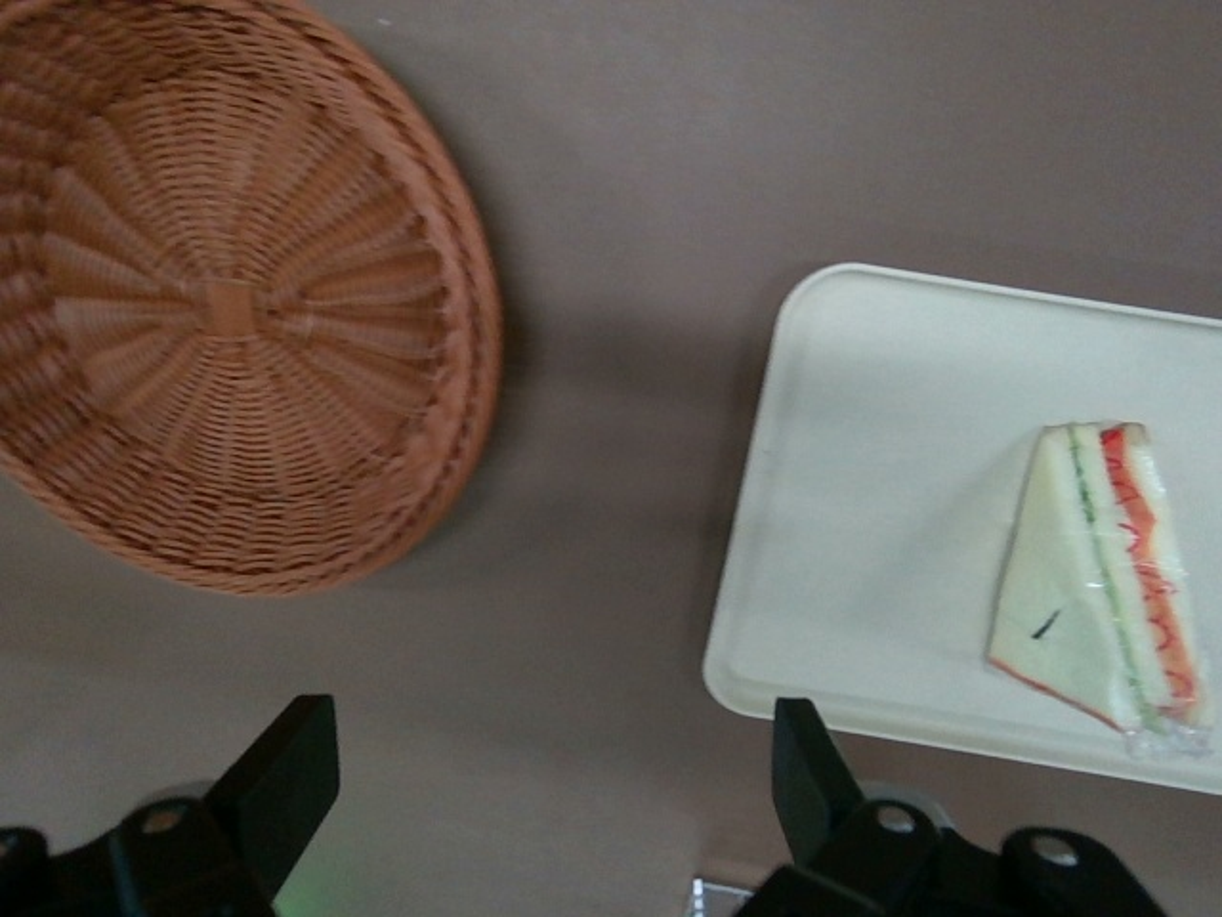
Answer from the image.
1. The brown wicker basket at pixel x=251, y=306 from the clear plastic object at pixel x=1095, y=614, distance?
About 45.6cm
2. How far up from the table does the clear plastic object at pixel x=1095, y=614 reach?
About 7.3cm
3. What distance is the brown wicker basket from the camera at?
About 38.6cm
